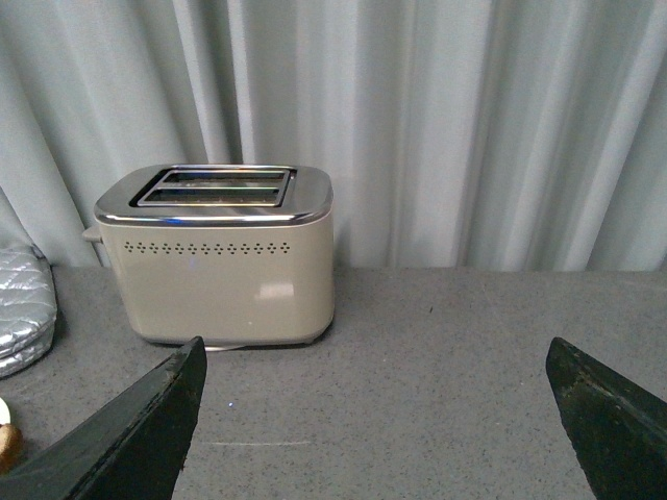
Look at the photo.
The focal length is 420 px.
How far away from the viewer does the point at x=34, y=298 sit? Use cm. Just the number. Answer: 52.5
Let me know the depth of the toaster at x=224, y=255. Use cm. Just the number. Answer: 41.9
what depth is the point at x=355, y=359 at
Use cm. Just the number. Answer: 48.6
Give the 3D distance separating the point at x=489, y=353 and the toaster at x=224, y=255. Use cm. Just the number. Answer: 32.6
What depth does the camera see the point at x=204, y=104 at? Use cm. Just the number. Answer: 54.2
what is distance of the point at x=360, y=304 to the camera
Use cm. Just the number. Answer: 57.7
